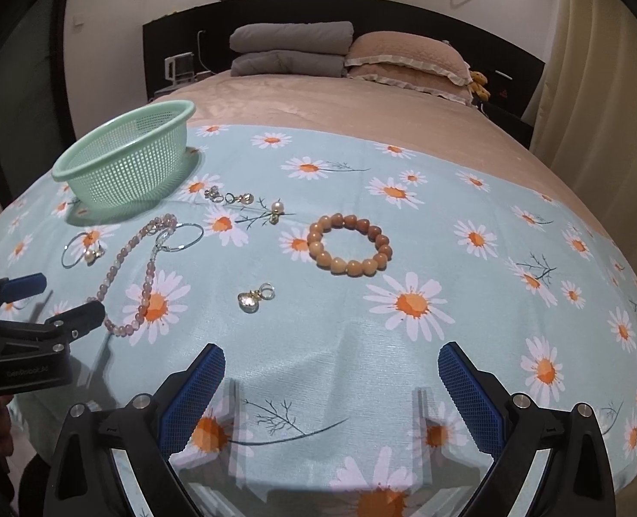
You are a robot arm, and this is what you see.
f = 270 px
Tell me the distance between the camera and the point at <498, 371>. Answer in a sentence. Judging by eye, the point at <498, 371> is 14.1 cm from the camera.
Is the point at <404, 472> less than 5.5 cm out from the lens? (Y/N) N
Let me know the depth of the point at <226, 417>. Answer in a sentence. Judging by eye, the point at <226, 417> is 12.3 cm from the camera.
Which is further into the scene, the point at <270, 404> or the point at <329, 125>? Answer in a sentence. In this photo, of the point at <270, 404> and the point at <329, 125>, the more distant one is the point at <329, 125>.
quick check: the point at <401, 478> or the point at <469, 208> closer to cam? Answer in a sentence. Of the two, the point at <401, 478> and the point at <469, 208>, the one nearest the camera is the point at <401, 478>.
